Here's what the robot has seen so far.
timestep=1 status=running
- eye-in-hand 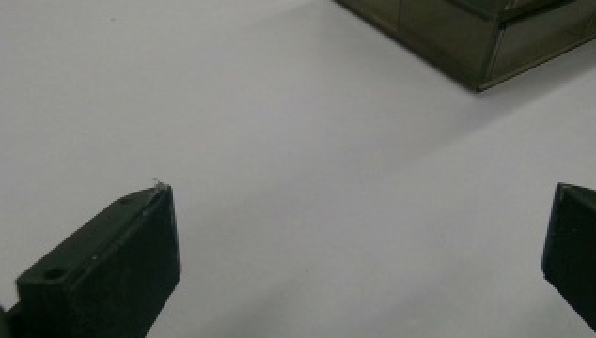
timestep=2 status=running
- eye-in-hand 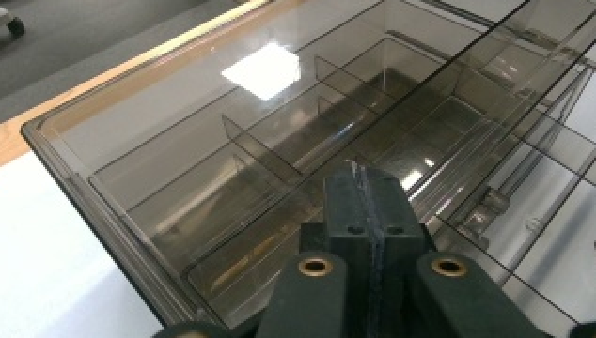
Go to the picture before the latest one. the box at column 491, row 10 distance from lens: 16.4 centimeters
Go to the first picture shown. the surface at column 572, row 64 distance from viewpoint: 20.4 centimeters
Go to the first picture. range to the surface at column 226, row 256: 13.8 centimeters
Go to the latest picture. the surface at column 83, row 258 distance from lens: 23.4 centimeters
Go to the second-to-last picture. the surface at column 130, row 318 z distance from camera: 7.4 centimeters
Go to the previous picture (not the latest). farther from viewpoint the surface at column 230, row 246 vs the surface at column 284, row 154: The surface at column 284, row 154
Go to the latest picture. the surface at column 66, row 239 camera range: 24.3 centimeters
